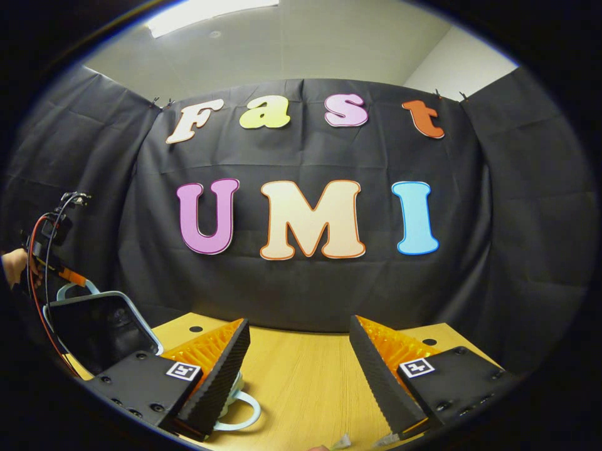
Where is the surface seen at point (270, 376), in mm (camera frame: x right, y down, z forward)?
(-83, 464, 393)

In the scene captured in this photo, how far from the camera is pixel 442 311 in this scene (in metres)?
0.63

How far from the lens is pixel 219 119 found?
78.4 cm

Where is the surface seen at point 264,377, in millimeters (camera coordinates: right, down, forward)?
(-98, 464, 385)

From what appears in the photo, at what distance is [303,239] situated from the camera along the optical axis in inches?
26.84

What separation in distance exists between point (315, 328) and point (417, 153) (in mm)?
896

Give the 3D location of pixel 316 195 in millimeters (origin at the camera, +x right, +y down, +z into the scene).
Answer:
(57, -123, 707)

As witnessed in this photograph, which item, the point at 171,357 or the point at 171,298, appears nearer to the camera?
the point at 171,357

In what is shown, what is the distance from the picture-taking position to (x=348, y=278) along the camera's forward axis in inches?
25.82

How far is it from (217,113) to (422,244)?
1132mm

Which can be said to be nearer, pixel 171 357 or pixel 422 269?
pixel 171 357

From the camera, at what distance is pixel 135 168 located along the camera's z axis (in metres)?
0.77

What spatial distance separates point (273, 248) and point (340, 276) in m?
0.26

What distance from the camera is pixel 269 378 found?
381mm

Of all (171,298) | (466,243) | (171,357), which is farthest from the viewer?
(171,298)

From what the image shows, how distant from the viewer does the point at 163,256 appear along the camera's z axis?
2.348 ft

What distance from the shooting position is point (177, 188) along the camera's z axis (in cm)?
73.8

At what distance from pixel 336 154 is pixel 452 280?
758 mm

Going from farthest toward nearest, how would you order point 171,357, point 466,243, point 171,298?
point 171,298 → point 466,243 → point 171,357

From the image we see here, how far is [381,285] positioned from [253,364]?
0.52 m

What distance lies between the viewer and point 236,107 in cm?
79.2

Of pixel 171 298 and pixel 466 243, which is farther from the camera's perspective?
pixel 171 298

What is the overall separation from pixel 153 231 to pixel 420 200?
113.3cm
